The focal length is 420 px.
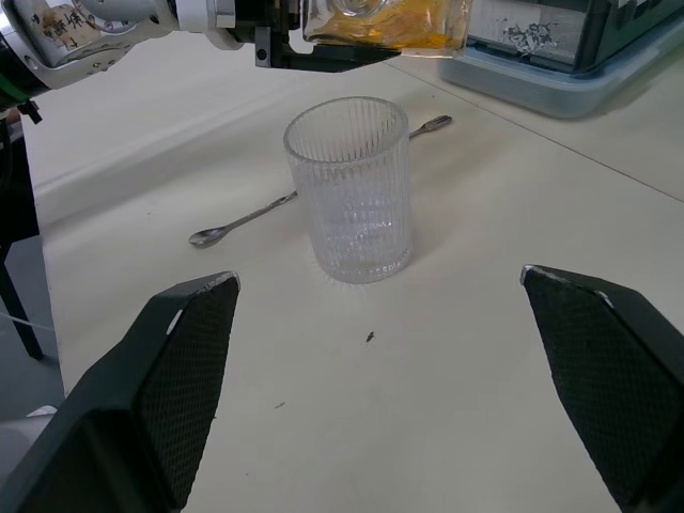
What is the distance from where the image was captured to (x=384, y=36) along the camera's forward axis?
261 millimetres

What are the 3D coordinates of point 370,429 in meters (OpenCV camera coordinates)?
(0.014, 0.087, 0.207)

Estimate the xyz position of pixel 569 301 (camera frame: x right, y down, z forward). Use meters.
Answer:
(0.046, 0.010, 0.084)

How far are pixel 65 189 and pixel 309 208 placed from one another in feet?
0.94

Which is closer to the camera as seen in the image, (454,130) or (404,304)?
(404,304)

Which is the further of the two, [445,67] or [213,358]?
[445,67]

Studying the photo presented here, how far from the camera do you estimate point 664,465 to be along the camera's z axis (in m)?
0.06

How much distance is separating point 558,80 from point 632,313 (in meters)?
0.34

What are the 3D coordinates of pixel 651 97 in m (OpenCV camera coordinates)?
(0.272, -0.136, 0.364)

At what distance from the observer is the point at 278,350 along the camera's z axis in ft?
0.81

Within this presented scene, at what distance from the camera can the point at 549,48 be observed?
35.3 centimetres

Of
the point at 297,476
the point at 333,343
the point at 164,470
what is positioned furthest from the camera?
the point at 333,343

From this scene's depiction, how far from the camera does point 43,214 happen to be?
37.0 centimetres

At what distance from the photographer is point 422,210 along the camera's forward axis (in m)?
0.31

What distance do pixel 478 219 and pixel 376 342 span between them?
12.1 cm

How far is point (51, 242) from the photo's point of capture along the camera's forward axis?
34.1 cm

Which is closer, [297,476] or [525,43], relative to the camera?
[297,476]

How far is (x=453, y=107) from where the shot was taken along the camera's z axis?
406 millimetres

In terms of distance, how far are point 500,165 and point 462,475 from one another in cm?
23.7

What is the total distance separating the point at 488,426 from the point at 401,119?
162mm

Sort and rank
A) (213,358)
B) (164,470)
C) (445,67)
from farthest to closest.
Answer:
(445,67)
(213,358)
(164,470)

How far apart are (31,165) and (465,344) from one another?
0.46 m

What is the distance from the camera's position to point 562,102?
0.35m
